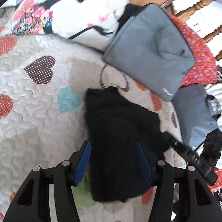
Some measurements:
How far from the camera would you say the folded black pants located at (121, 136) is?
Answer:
The folded black pants located at (121, 136) has a depth from the camera of 17.2 centimetres.
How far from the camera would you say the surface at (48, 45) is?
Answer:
The surface at (48, 45) has a depth from the camera of 19.7 centimetres.
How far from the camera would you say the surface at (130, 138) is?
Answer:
The surface at (130, 138) has a depth from the camera of 17.7 centimetres.
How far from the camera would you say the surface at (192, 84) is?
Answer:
The surface at (192, 84) has a depth from the camera of 49.8 centimetres.
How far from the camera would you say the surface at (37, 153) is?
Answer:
The surface at (37, 153) has a depth from the camera of 12.5 centimetres.
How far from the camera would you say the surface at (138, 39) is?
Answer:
The surface at (138, 39) has a depth from the camera of 26.5 centimetres.
